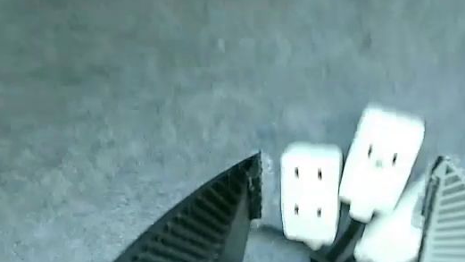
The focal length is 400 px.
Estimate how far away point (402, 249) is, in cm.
18.6
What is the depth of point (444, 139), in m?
0.203
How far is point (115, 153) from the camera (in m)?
0.252
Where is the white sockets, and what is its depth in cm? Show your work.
Location: (311, 190)
Edge pixels: (281, 193), (338, 197)
Size in the image = sqrt((338 - 281)^2 + (197 - 193)^2) = 57 px
Actual size ≈ 3.0 cm
Distance from the camera = focal length * actual size / size in the image = 400 * 3.0 / 57 = 21.1 cm
